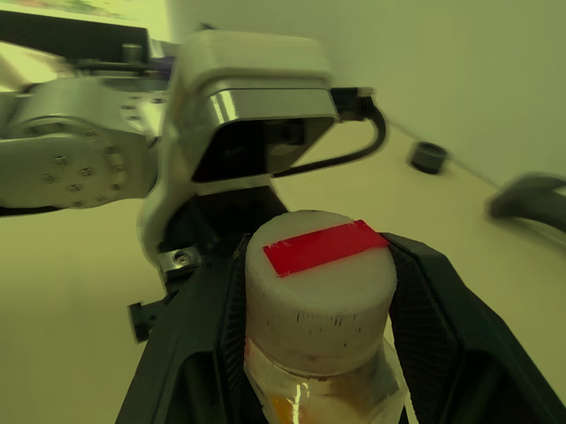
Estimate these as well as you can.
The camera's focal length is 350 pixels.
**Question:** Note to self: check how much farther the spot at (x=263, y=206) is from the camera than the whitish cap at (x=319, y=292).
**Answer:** 0.074 m

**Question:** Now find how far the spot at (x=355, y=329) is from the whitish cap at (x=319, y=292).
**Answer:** 0.012 m

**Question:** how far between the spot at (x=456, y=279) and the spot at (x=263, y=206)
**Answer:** 0.092 m

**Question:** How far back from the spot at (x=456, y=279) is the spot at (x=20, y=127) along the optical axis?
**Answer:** 0.090 m

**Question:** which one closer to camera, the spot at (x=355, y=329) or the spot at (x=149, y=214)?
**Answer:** The spot at (x=355, y=329)

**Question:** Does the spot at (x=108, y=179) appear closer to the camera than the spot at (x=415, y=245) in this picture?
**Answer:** No

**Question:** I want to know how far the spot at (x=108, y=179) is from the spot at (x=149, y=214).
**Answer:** 0.058 m

